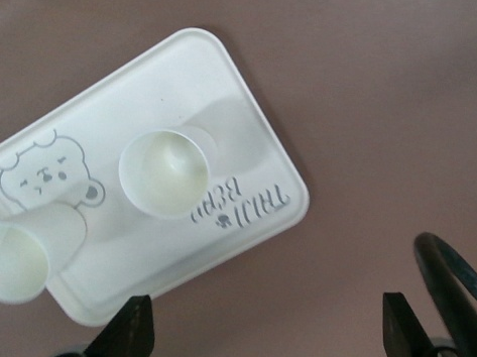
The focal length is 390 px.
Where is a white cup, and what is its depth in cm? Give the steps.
Pixel: (18, 251)
Edge pixels: (15, 215), (40, 291)
Apparent size = √((40 - 15)² + (291 - 215)²) = 80 px
Physical size ≈ 6.9 cm
Distance from the camera = focal length × physical size / apparent size = 390 × 6.9 / 80 = 33.6 cm
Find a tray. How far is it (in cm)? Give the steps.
Pixel: (186, 82)
Edge pixels: (81, 92), (192, 277)
Apparent size = √((192 - 81)² + (277 - 92)²) = 216 px
Physical size ≈ 22.4 cm
Distance from the camera = focal length × physical size / apparent size = 390 × 22.4 / 216 = 40.4 cm
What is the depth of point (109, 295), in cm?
44.0
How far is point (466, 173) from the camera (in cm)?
40.1
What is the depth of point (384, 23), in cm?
36.9
